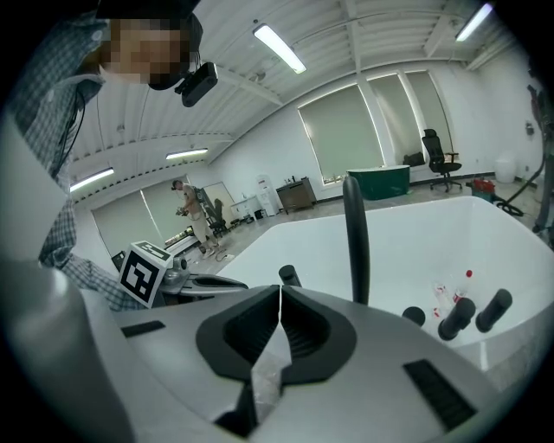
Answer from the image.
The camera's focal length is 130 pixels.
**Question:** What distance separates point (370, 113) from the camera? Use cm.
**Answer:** 210.2 centimeters

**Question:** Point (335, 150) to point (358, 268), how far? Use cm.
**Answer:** 351.4 centimeters

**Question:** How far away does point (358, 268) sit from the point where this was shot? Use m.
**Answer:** 0.137 meters

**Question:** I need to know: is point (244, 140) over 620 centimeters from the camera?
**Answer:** nope

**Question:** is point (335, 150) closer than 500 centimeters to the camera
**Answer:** yep

